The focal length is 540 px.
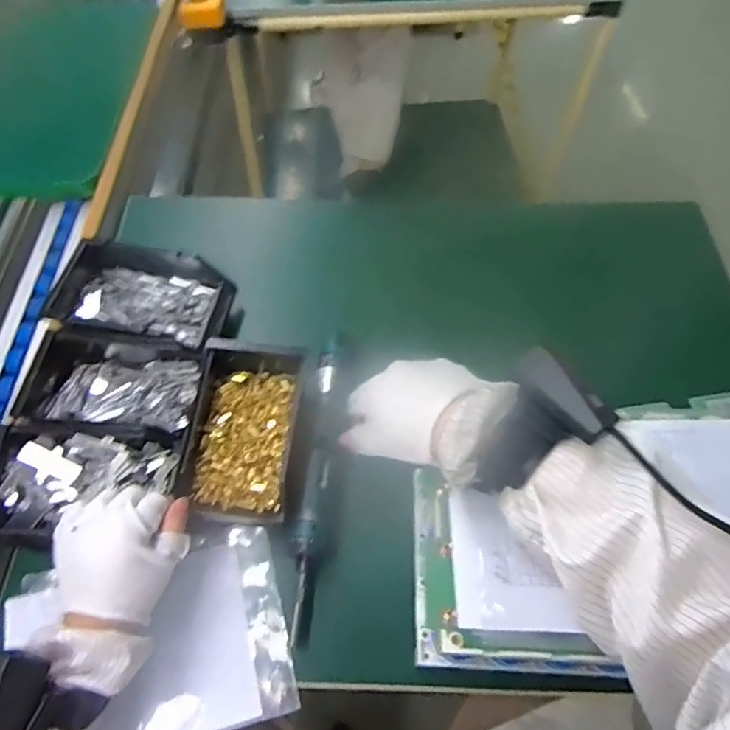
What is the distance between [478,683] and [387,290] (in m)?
0.687

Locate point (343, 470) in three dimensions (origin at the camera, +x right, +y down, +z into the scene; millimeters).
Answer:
(-22, 103, 529)

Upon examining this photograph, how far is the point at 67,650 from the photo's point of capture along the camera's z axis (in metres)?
0.373

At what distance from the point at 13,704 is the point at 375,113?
1471mm

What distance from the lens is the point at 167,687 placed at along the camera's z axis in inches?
18.37

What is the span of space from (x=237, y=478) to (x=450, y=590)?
0.787 feet

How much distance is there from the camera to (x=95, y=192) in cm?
71.5

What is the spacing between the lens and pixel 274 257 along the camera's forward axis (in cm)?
95.7

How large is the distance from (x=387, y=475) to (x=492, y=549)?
0.169m

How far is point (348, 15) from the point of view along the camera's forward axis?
3.599ft

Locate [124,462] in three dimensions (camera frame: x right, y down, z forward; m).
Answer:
(-0.236, 0.096, 0.517)

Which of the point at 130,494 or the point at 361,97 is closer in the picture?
the point at 130,494

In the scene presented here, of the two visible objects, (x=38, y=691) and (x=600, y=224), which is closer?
(x=38, y=691)

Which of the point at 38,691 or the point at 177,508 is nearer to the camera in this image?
the point at 38,691

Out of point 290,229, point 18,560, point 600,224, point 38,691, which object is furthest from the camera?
point 290,229

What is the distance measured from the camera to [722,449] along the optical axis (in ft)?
1.293

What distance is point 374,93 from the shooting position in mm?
1446

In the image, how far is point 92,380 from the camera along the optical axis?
573 mm

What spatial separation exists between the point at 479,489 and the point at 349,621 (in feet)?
0.671

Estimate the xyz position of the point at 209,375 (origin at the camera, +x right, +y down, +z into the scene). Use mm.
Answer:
(-160, 11, 546)

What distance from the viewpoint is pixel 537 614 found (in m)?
0.348

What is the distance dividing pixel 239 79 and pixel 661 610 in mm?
1175

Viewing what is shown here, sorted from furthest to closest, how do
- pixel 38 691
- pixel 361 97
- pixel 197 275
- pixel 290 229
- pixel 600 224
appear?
pixel 361 97
pixel 290 229
pixel 600 224
pixel 197 275
pixel 38 691
